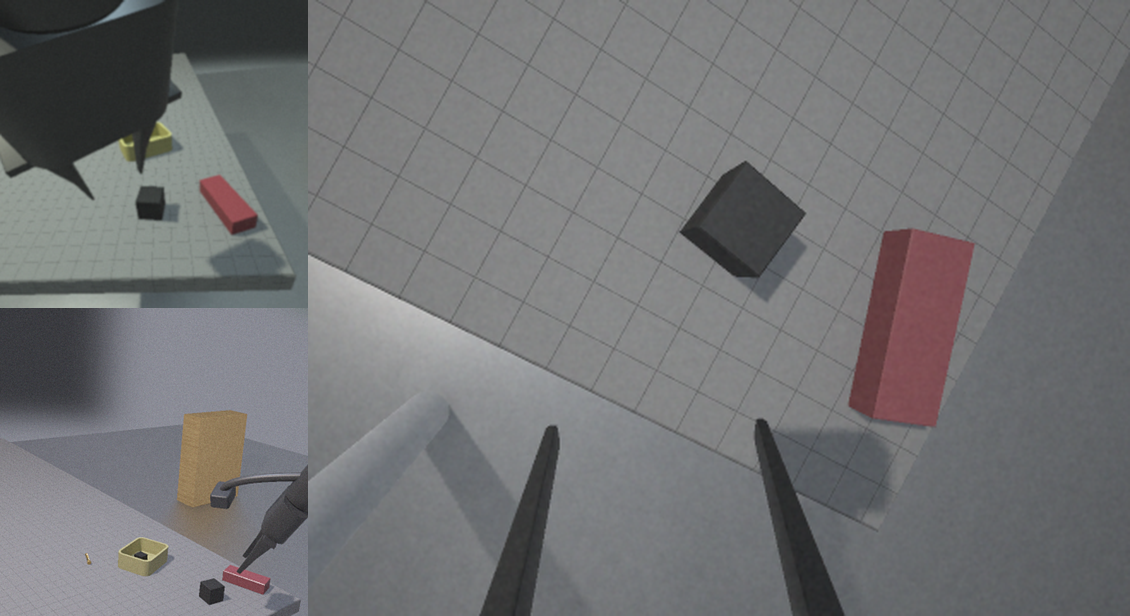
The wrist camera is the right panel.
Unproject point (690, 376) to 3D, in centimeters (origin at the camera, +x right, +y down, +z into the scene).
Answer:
(-1.5, 3.3, 23.7)

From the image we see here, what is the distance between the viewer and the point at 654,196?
8.86 inches

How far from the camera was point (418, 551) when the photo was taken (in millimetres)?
1041

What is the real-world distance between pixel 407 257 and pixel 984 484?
161.8cm

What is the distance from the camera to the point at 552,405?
43.40 inches

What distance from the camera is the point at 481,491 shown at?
107.1 centimetres

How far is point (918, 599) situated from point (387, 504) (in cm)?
139.0

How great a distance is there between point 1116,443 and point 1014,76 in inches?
68.53

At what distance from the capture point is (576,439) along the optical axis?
3.688 ft

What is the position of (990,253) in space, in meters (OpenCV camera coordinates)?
(0.142, -0.028, 0.280)

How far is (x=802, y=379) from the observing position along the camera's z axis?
254mm

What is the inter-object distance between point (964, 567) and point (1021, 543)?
191mm

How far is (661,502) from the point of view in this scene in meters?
1.197

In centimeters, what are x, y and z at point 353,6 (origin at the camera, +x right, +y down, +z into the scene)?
(-14.6, -12.0, 18.4)

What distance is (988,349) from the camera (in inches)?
56.41

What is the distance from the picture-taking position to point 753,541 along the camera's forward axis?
127.6 cm
